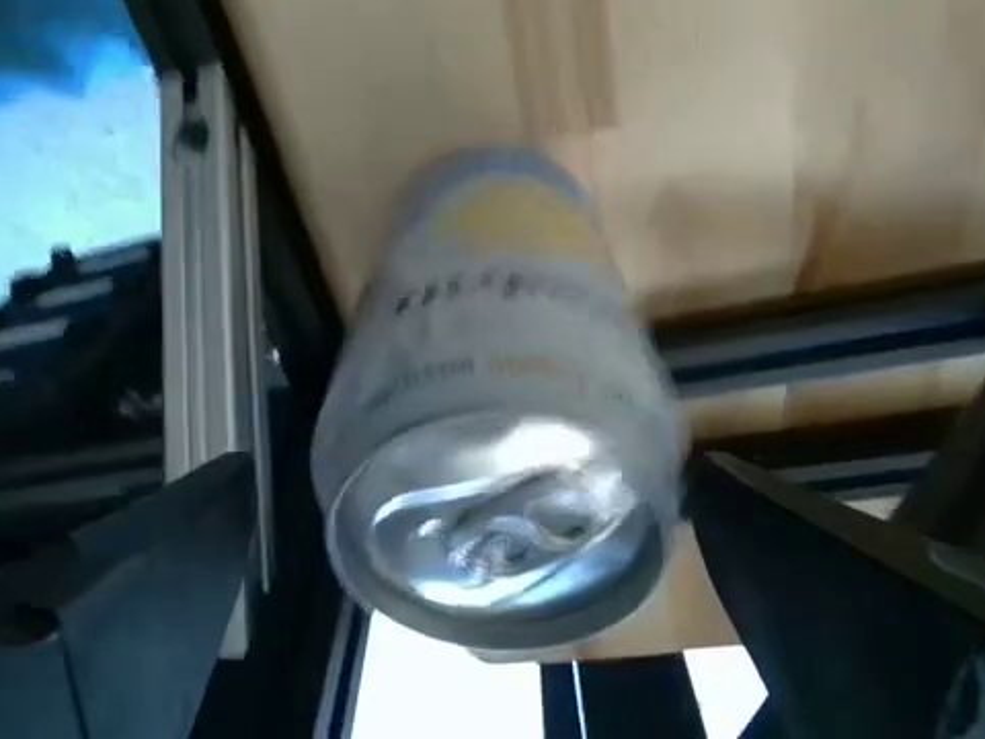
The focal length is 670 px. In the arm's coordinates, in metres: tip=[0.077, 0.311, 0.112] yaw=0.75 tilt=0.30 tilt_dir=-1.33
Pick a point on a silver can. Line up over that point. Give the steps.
Silver can: at (497, 440)
Spot straight below the gripper: (488, 483)
Gap right in the picture: about 0.000 m
Gap up in the picture: about 0.008 m
Picture right, in the arm's axes = (cos(yaw), sin(yaw)) = (cos(0.75), sin(0.75)) = (0.732, 0.682)
Picture up, in the arm's axes = (-sin(yaw), cos(yaw)) = (-0.682, 0.732)
Move = gap right * picture right + gap up * picture up = 0.000 * (0.732, 0.682) + 0.008 * (-0.682, 0.732) = (-0.005, 0.006) m
New position = tip + move = (0.077, 0.311) + (-0.005, 0.006) = (0.072, 0.317) m
Distance to move = sqrt((-0.005)^2 + 0.006^2) = 0.008 m
Already lined up (within 0.02 m)? 0.008 < 0.02, so yes
